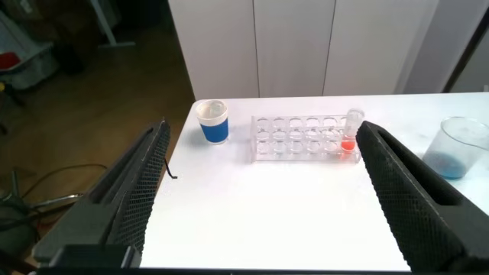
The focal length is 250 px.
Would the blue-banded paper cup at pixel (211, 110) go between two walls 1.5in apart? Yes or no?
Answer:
no
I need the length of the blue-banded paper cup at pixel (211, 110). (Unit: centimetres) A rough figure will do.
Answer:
around 11cm
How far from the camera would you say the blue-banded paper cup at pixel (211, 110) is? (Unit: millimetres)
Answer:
The camera is 598mm from the blue-banded paper cup at pixel (211, 110).
